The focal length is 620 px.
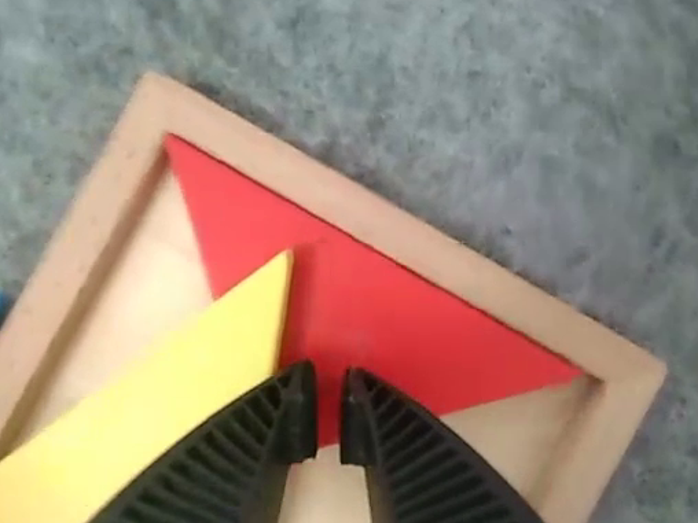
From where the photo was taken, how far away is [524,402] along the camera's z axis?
5.36 inches

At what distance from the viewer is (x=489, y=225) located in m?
0.14

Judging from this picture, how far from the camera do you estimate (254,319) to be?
0.13 m

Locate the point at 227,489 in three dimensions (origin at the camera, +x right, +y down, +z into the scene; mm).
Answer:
(-18, 34, 92)

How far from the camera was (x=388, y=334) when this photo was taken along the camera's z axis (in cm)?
13.2

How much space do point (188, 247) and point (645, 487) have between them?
116 millimetres

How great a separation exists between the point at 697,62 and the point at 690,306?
5.5 cm

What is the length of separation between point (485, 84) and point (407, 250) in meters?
0.04

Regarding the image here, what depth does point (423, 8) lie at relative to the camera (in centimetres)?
14.2

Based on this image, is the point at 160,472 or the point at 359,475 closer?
the point at 160,472

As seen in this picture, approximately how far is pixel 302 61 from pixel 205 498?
3.77 inches

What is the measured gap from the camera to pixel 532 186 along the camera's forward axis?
0.464 feet

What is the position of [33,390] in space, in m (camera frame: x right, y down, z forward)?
(-0.068, 0.028, 0.134)

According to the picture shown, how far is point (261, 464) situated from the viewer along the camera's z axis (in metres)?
0.10

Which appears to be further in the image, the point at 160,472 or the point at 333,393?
the point at 333,393

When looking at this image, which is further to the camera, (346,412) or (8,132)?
(8,132)

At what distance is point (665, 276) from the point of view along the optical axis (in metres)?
0.14

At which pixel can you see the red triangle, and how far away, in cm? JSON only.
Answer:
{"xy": [379, 302], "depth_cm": 13.2}
